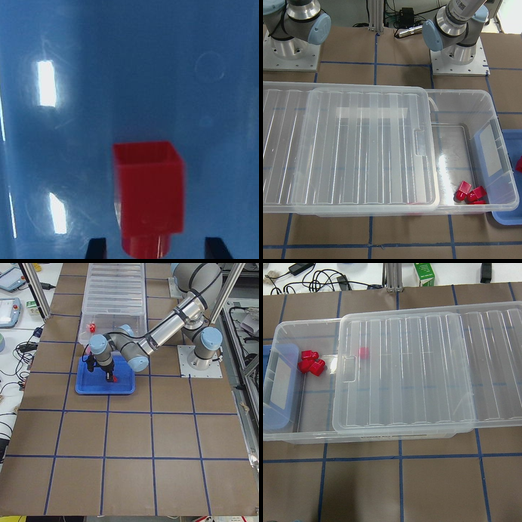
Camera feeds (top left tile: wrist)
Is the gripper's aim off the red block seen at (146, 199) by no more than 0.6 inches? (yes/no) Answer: No.
